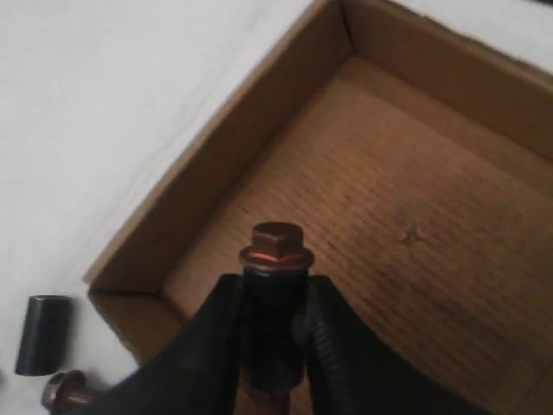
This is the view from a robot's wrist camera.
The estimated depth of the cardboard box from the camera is 18 cm.
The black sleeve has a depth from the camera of 10 cm.
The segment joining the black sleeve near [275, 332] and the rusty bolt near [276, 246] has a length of 2 cm.
